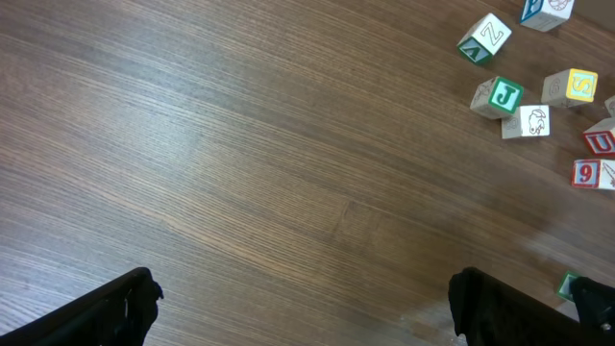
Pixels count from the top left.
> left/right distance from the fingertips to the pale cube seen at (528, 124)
Right 22.0 cm.
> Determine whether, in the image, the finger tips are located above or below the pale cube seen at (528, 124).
Below.
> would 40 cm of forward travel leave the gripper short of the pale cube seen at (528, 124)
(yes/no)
No.
